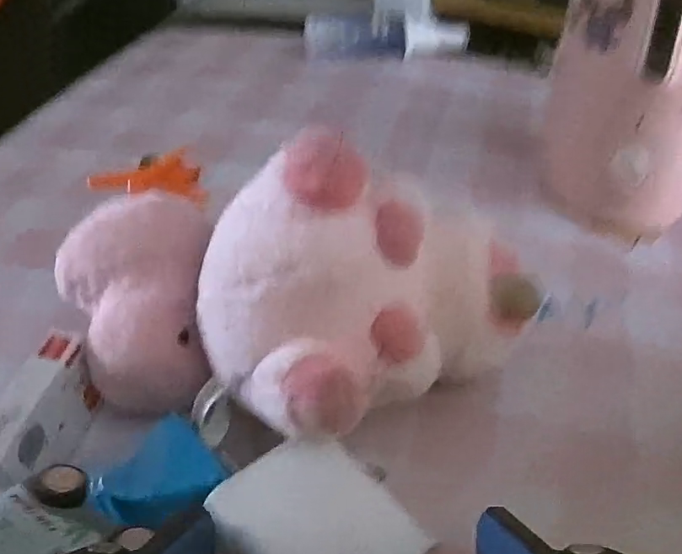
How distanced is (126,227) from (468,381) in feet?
0.433

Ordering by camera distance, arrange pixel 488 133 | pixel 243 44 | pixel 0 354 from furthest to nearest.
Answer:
pixel 243 44, pixel 488 133, pixel 0 354

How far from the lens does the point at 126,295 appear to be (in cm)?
19.6

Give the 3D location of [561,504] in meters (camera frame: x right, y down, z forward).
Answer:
(0.072, 0.071, 0.184)

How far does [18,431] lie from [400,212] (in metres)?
0.131

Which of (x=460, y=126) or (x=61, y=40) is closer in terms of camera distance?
(x=460, y=126)

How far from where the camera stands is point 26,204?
31.5 cm

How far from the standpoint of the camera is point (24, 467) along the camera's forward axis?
0.566 feet

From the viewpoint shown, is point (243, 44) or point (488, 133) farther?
point (243, 44)

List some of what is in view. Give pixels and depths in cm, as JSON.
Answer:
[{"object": "blue packet", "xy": [163, 468], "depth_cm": 17.1}, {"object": "small white box", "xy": [314, 534], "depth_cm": 14.9}, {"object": "green pack", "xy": [35, 527], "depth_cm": 12.5}, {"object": "small red-and-white box", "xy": [35, 417], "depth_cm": 17.8}, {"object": "pink plush pig", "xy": [330, 281], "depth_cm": 16.6}, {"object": "pink humidifier", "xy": [652, 61], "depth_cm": 23.2}]

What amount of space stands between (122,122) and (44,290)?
0.514ft

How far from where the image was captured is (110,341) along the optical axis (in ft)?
0.629

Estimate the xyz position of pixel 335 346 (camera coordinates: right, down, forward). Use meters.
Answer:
(-0.001, 0.018, 0.165)

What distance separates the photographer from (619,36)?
0.781 feet

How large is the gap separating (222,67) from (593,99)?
10.79 inches

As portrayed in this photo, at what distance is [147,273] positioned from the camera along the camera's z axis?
198 mm

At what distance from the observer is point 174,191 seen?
224 mm

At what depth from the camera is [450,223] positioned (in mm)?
182
